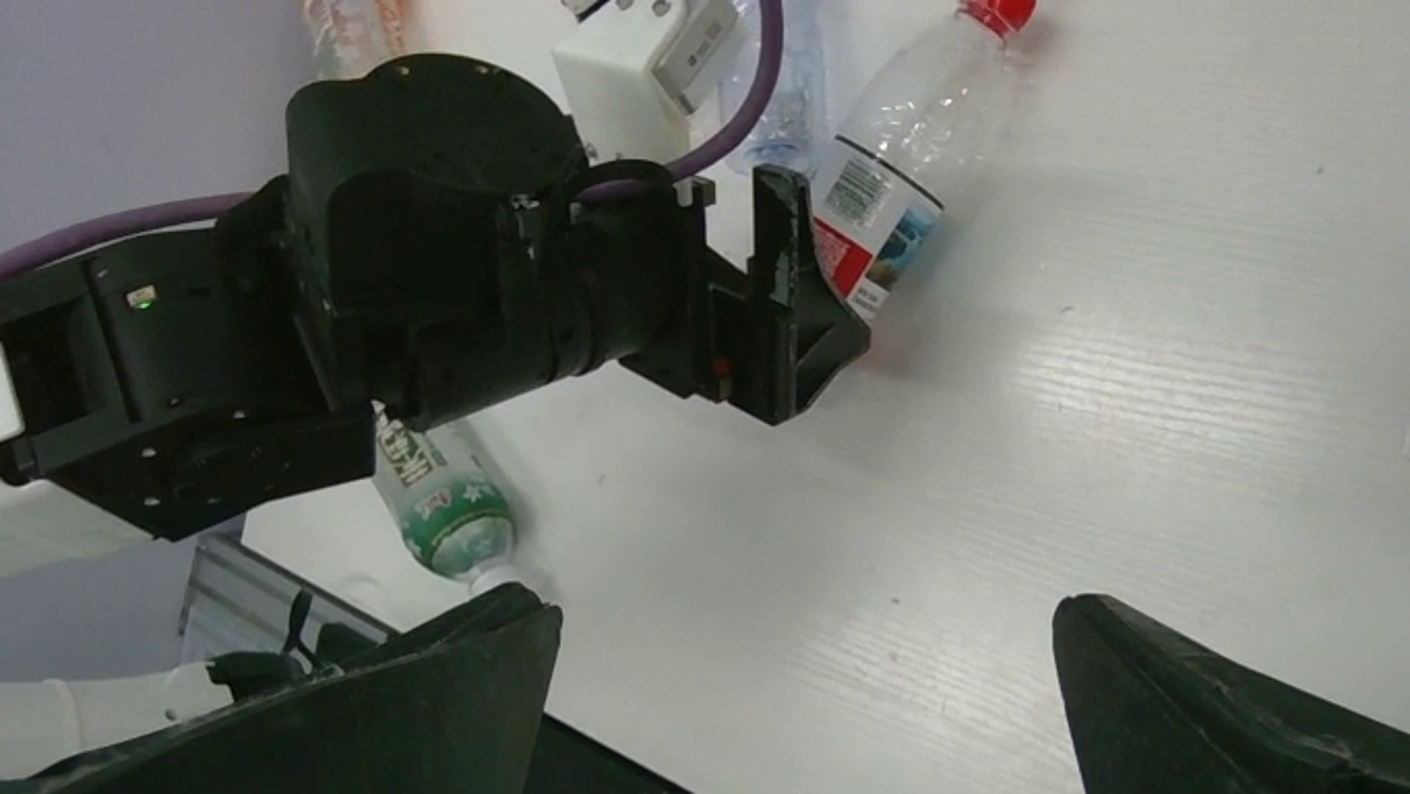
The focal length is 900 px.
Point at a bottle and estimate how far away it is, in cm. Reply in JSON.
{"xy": [923, 125], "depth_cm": 43.3}
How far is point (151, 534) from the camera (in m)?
0.272
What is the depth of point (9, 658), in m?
0.670
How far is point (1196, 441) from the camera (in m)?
0.390
